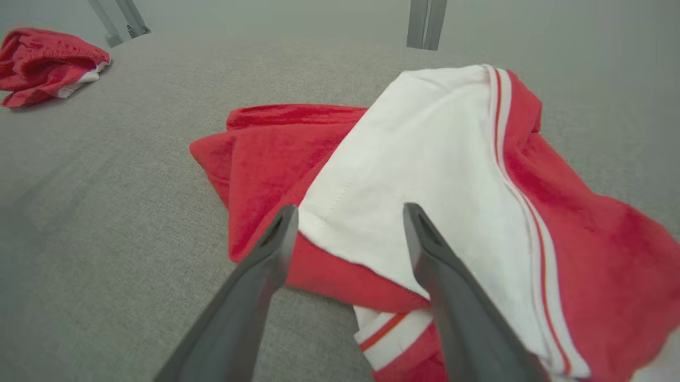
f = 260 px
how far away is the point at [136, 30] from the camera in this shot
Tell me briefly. The distance from the camera to the point at [136, 30] is 957 millimeters.
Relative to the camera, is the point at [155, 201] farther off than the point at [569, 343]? Yes
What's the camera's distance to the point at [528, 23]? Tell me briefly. The range from the camera to the point at [528, 23] is 500 millimeters.
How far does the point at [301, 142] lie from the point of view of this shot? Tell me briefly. Seen from the camera, the point at [301, 142] lies at a depth of 174 millimeters.
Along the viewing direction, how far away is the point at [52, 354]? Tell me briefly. The distance from the camera to the point at [52, 354] is 152 millimeters.
